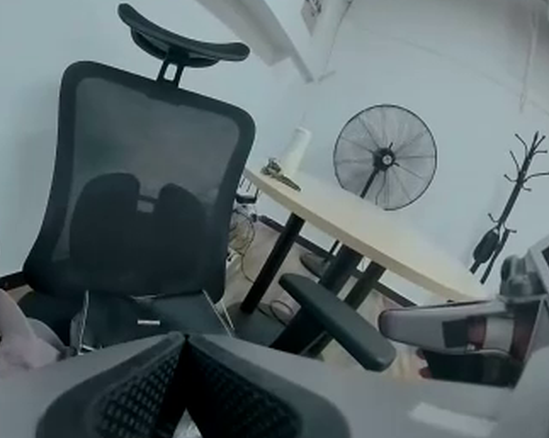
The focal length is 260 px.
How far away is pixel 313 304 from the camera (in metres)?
0.425

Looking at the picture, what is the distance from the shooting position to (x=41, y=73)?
44.0cm

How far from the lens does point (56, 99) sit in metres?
0.520

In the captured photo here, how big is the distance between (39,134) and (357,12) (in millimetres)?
2584

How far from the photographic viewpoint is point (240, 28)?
1.152 metres

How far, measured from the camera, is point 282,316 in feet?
4.572

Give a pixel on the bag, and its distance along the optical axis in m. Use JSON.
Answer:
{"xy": [133, 321], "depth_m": 0.344}

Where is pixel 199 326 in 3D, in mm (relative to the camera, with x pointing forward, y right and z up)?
(379, -110, -174)

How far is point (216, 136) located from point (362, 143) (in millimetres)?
1569

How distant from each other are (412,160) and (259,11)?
1383 mm

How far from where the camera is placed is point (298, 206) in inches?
22.86

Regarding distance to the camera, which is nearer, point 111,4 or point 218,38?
point 111,4

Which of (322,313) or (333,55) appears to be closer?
(322,313)

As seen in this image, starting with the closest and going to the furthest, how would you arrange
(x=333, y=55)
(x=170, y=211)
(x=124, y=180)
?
(x=124, y=180) < (x=170, y=211) < (x=333, y=55)

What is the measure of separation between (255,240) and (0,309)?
196.4 cm

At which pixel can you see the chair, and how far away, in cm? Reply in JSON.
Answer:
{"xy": [155, 202], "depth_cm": 52.3}

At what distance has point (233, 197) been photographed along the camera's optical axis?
64.6cm

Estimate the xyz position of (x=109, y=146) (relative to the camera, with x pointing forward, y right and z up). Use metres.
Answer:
(0.465, -0.349, 0.164)

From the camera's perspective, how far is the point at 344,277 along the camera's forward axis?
787 mm
